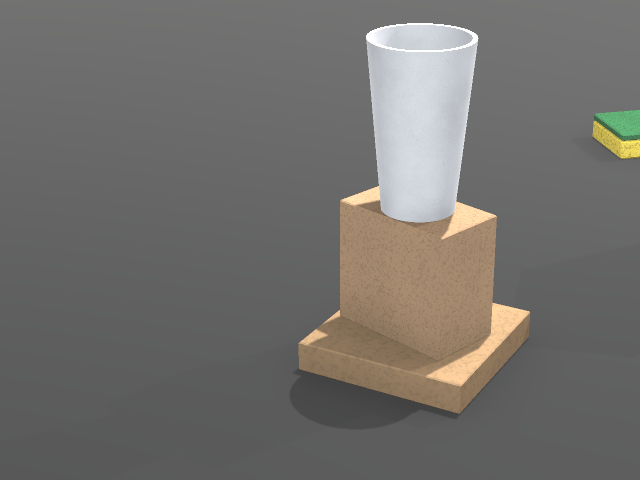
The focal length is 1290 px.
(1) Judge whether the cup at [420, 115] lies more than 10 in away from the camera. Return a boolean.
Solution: true
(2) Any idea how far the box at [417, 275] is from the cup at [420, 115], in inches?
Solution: 4.0 in
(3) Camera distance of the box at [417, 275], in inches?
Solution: 31.0 in
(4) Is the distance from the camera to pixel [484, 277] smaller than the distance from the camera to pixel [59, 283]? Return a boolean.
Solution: true
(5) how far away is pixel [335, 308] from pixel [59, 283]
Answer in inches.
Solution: 8.2 in
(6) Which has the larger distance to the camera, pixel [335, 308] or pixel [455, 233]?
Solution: pixel [335, 308]
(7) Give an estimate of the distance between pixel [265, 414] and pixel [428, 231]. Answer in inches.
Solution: 5.8 in
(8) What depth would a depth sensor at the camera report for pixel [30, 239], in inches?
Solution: 40.4 in
